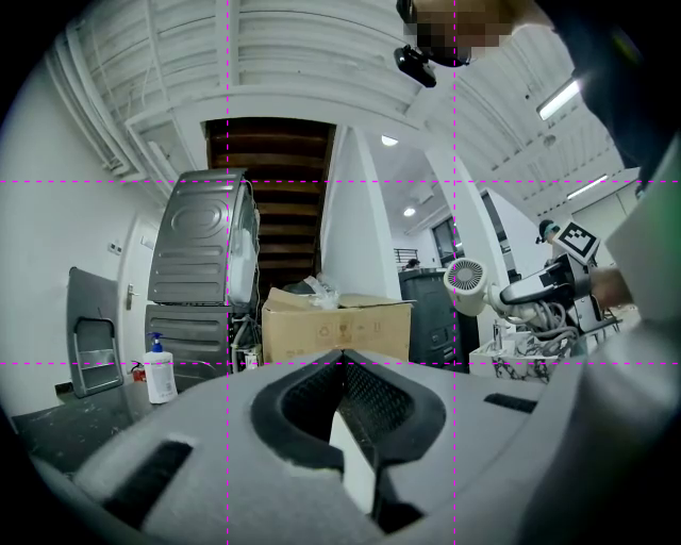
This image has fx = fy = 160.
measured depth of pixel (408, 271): 1075 millimetres.
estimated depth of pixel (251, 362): 371 millimetres.
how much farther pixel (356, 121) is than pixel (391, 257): 253 millimetres.
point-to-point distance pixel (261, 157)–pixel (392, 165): 2087 millimetres.
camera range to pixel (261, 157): 1362 millimetres.
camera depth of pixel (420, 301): 1010 millimetres.
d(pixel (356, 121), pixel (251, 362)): 1846 millimetres.
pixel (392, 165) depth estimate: 2394 millimetres.
